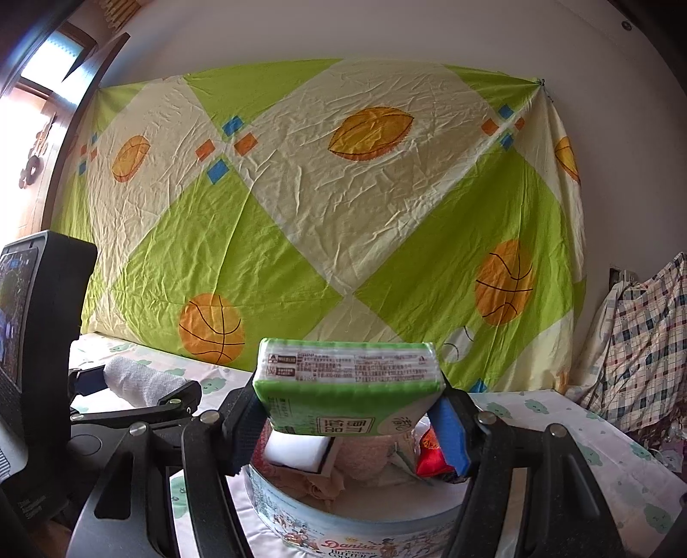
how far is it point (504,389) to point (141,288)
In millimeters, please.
791
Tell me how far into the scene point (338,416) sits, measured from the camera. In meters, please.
0.093
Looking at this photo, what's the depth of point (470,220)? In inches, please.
17.0
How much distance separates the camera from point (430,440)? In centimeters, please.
21.6
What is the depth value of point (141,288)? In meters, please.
0.437
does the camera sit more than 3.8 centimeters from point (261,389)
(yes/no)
yes
